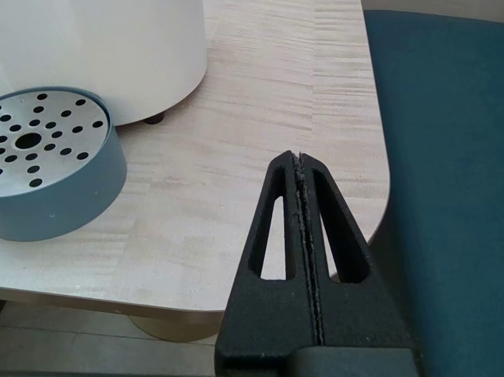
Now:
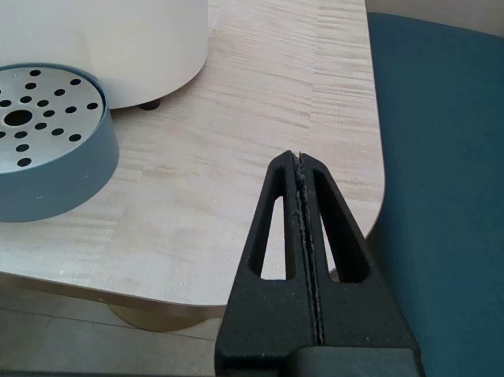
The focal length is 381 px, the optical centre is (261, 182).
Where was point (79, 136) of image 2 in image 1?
[86, 154]
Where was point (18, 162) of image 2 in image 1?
[30, 183]
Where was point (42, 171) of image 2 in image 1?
[53, 190]
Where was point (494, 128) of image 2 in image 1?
[503, 116]
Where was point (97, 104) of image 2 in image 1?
[102, 122]
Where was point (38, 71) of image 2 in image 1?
[45, 95]
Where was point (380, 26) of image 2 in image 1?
[380, 22]
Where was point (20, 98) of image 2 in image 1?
[29, 122]
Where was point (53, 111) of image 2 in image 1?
[61, 132]
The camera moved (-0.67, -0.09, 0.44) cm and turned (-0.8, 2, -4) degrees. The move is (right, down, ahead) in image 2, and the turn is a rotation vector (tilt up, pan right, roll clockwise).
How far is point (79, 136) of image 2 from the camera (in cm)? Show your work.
Same point in image 1: (86, 154)
Lens distortion: small
Corrected for the turn = (86, 154) rotated by (0.8, -2, 4) degrees = (72, 135)
Disparity in x = 72 − 79 = -7 px, too small to triangulate
Estimated depth ≈ 24.9 cm
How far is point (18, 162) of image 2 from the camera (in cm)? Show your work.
Same point in image 1: (30, 183)
Lens distortion: small
Corrected for the turn = (30, 183) rotated by (0.8, -2, 4) degrees = (12, 161)
Disparity in x = 12 − 18 = -6 px, too small to triangulate
Estimated depth ≈ 22.6 cm
